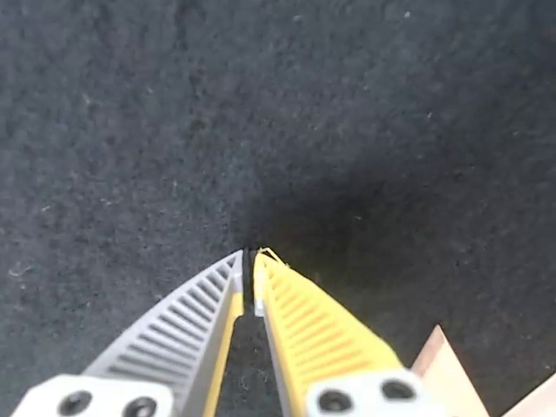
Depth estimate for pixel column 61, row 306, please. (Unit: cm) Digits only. 12.6
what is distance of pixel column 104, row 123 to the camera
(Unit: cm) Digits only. 9.8
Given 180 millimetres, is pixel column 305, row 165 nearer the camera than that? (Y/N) Y
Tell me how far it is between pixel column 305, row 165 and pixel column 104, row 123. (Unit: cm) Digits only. 5.1
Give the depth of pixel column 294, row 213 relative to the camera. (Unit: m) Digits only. 0.109
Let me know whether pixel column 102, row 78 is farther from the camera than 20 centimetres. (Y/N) N
